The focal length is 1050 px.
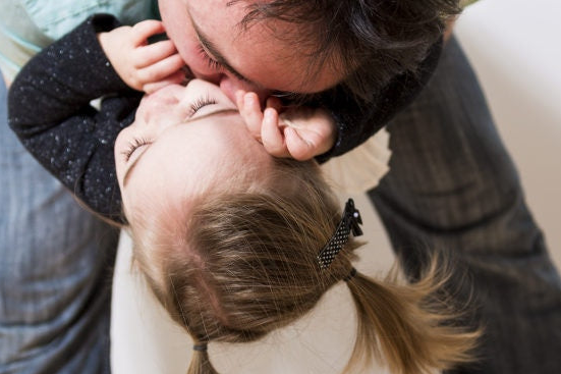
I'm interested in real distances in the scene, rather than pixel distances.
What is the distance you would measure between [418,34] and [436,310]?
0.45 m

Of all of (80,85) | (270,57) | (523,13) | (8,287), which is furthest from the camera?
(523,13)

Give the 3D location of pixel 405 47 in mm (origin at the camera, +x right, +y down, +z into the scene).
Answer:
(96, -108, 813)

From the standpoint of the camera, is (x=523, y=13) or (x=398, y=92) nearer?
(x=398, y=92)

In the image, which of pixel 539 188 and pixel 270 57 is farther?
pixel 539 188

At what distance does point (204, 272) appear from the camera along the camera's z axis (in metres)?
0.87

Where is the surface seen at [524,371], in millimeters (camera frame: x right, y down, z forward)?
(282, 213, 1232)

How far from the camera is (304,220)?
0.88 metres

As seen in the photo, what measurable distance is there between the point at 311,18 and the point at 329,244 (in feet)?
0.68

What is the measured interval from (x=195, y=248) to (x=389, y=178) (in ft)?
1.39

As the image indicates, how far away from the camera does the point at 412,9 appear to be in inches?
31.0

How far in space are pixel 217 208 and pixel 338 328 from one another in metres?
0.61

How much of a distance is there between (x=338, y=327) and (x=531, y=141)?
14.9 inches

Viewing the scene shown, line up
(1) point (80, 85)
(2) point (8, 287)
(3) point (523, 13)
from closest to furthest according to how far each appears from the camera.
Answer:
(1) point (80, 85) < (2) point (8, 287) < (3) point (523, 13)

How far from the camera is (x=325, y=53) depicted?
0.80m

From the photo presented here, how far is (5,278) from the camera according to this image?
1109mm

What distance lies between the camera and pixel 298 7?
2.50ft

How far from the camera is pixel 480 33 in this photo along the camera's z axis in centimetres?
144

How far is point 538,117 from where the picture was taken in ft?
4.86

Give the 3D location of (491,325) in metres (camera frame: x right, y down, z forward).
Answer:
(0.24, 0.16, 1.22)

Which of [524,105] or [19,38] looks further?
[524,105]

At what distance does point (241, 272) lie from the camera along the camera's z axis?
86cm

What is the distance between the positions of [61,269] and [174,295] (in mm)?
265
